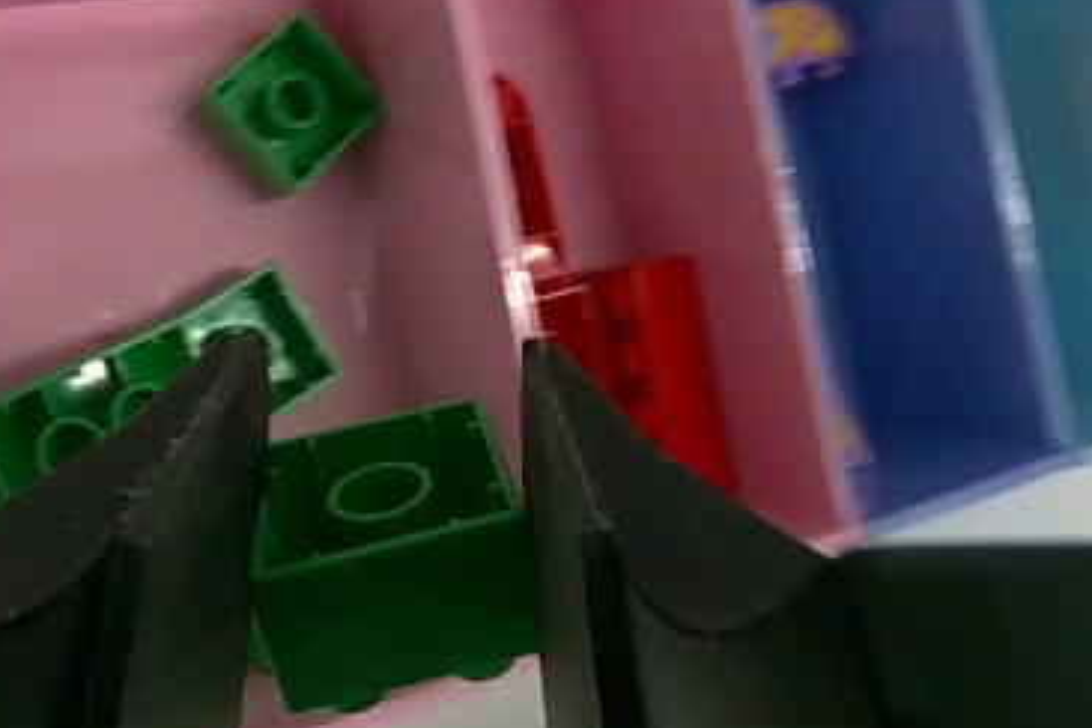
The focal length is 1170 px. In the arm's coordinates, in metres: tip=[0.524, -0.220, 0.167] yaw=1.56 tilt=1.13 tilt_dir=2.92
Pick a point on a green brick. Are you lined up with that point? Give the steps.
Green brick: at (395, 580)
Where the gripper would land if lowered straight down: (176, 426)
Offset right in the image ≈ -0.006 m, after correcting for the viewing angle (in raw pixels, the point is right of the landing spot)
Offset up in the image ≈ -0.024 m
Image right, in the arm's axes = (cos(yaw), sin(yaw)) = (cos(1.56), sin(1.56)) = (0.011, 1.000)
Image up, in the arm's axes = (-sin(yaw), cos(yaw)) = (-1.000, 0.011)
Move = offset right × image right + offset up × image up = -0.006 × (0.011, 1.000) + (-0.024) × (-1.000, 0.011) = (0.024, -0.006) m
Goal = tip + move = (0.524, -0.220) + (0.024, -0.006) = (0.548, -0.226) m
Distance to move = √(0.024² + (-0.006)²) = 0.025 m
Lined up (within 0.02 m)? 0.025 ≥ 0.02, so no
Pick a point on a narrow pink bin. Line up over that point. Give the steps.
Narrow pink bin: at (607, 1)
Where the gripper would land if lowered straight down: (176, 426)
Offset right in the image ≈ 0.110 m
Offset up in the image ≈ 0.117 m
Image right, in the arm's axes = (cos(yaw), sin(yaw)) = (cos(1.56), sin(1.56)) = (0.011, 1.000)
Image up, in the arm's axes = (-sin(yaw), cos(yaw)) = (-1.000, 0.011)
Move = offset right × image right + offset up × image up = 0.110 × (0.011, 1.000) + 0.117 × (-1.000, 0.011) = (-0.116, 0.111) m
Goal = tip + move = (0.524, -0.220) + (-0.116, 0.111) = (0.408, -0.109) m
Distance to move = √((-0.116)² + 0.111²) = 0.161 m
Already lined up (within 0.02 m)? 0.161 ≥ 0.02, so no
